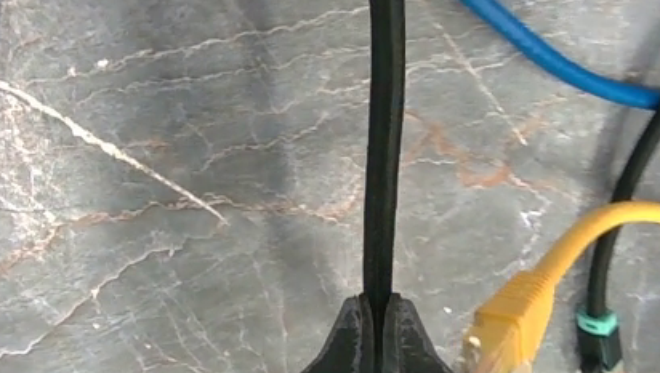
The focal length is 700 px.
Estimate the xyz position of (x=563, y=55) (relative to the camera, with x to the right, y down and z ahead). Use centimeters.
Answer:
(6.7, -3.8, 19.6)

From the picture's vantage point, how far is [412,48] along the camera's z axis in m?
0.186

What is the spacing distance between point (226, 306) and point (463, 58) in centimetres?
9.6

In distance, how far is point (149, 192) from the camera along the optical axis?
0.183 m

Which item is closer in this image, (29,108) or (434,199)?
(29,108)

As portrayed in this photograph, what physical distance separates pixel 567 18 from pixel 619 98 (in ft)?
0.094

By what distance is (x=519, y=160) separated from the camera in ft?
0.672

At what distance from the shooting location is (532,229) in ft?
0.701

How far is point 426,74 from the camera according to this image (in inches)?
7.45

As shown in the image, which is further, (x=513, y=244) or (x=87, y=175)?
(x=513, y=244)

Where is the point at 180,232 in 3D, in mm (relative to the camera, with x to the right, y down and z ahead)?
(-39, 13, 188)

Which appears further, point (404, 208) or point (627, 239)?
point (627, 239)

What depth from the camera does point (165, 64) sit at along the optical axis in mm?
174

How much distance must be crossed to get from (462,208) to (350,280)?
0.130ft

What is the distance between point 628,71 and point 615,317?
0.263 ft

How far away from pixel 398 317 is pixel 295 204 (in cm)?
7.6

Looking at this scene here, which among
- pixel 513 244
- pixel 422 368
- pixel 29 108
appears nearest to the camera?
pixel 422 368

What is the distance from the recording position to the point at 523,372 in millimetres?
229

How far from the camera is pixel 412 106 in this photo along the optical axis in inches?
7.53

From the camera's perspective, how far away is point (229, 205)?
18.9 cm

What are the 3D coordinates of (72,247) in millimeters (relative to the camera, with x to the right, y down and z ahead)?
(-65, 16, 183)

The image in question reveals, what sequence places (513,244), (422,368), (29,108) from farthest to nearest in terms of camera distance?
(513,244) > (29,108) > (422,368)
